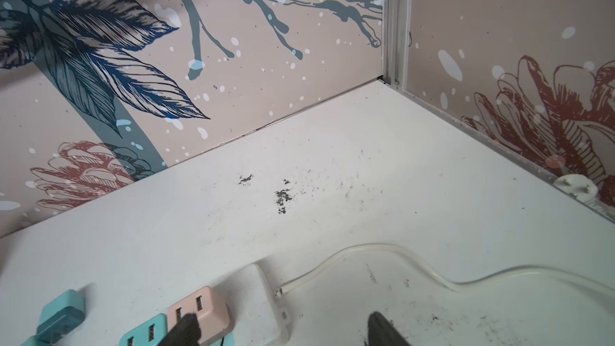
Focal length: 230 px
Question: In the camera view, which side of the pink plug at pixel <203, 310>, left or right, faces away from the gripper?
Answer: left

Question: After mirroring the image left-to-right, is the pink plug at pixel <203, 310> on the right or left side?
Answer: right

